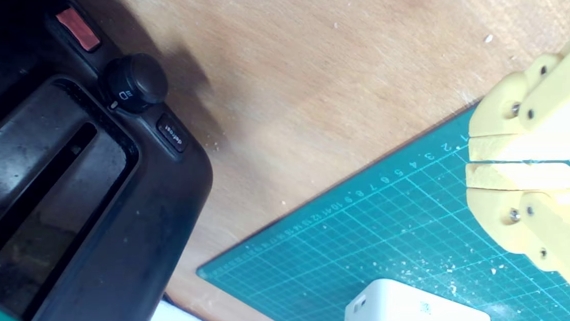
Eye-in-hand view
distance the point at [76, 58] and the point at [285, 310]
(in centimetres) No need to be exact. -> 44
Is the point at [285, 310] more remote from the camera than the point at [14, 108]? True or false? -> True
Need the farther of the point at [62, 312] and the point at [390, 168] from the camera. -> point at [390, 168]
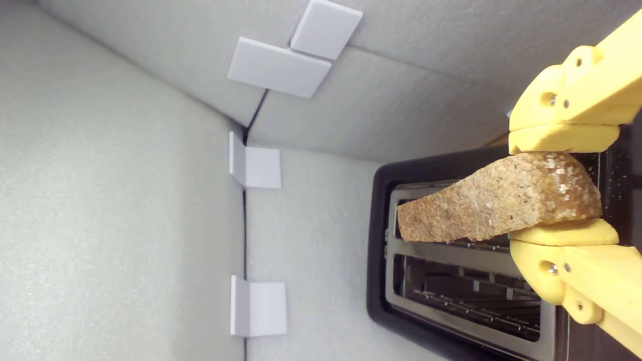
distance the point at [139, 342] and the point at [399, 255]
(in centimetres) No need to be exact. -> 33
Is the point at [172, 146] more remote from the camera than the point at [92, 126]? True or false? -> True
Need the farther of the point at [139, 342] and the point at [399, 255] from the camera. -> point at [399, 255]
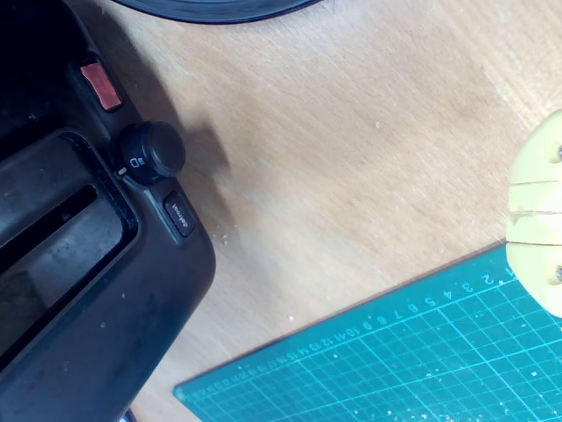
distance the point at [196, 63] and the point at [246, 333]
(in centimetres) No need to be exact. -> 25
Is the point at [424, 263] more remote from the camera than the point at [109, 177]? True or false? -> True
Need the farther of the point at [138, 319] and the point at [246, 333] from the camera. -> point at [246, 333]
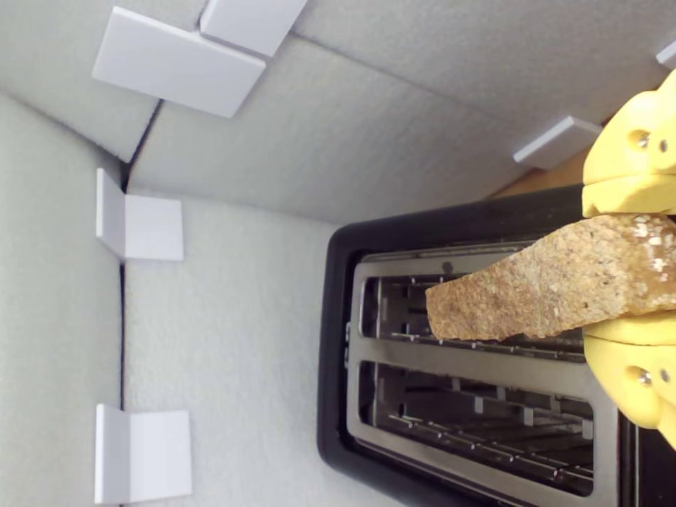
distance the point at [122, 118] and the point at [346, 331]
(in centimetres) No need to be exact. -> 28
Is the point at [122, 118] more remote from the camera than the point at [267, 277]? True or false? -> False
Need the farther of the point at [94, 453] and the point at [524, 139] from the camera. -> point at [524, 139]
